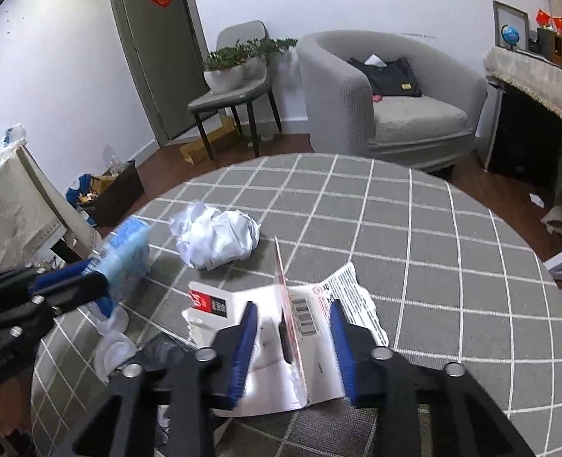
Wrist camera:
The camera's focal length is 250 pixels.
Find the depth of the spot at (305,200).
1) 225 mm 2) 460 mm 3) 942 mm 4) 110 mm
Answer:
1
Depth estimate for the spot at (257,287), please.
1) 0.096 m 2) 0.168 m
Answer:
2
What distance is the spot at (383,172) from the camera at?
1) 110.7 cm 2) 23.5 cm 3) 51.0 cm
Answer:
2
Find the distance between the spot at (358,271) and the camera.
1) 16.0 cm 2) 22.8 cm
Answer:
1
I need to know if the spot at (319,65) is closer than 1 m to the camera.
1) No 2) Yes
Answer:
2
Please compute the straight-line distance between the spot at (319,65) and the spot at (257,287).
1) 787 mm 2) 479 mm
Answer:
1
